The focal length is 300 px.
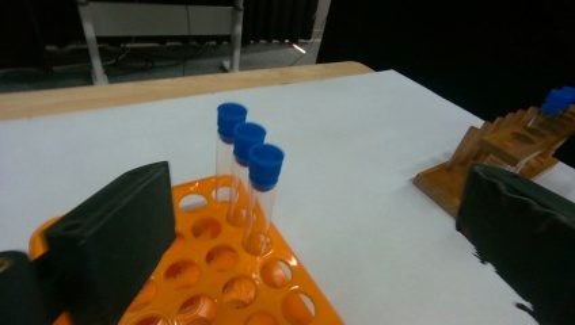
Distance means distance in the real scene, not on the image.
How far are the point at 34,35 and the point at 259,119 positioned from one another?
1.390 m

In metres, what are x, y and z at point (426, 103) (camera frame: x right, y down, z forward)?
(0.244, -0.105, 0.516)

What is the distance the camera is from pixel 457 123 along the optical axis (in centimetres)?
47.4

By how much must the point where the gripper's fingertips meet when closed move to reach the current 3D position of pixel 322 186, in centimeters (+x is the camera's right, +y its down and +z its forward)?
(2.6, 1.6, 18.7)

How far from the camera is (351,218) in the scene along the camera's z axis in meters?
0.274

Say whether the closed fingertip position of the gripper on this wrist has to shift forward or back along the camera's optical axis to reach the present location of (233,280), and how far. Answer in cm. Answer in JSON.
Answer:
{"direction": "forward", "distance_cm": 4.6}

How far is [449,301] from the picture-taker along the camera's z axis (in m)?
0.225

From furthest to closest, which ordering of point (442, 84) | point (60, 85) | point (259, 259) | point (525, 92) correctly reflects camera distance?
point (60, 85) > point (442, 84) > point (525, 92) > point (259, 259)

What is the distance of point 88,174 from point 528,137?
40.6 centimetres

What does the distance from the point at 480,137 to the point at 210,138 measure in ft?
0.982

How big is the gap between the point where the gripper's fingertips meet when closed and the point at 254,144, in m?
0.044

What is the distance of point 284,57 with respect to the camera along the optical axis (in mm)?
2278

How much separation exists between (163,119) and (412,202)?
11.43 inches

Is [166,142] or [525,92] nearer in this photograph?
[166,142]

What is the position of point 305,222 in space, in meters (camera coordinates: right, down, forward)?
(0.016, 0.053, 0.260)

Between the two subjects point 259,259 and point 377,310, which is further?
point 377,310

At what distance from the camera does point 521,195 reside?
65 mm

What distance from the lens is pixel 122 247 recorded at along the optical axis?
6.4 centimetres

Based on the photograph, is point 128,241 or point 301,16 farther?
point 301,16

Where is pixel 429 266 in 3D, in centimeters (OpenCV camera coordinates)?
(12.0, 8.7, 24.8)

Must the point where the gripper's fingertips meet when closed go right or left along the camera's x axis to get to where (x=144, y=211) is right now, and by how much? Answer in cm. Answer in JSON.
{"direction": "left", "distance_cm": 4.4}

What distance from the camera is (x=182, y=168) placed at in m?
0.284

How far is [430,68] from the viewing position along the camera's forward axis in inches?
41.93

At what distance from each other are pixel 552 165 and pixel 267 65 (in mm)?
1906

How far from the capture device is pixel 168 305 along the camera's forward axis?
0.470ft

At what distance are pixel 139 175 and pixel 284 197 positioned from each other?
209mm

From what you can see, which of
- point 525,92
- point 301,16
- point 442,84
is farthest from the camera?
point 301,16
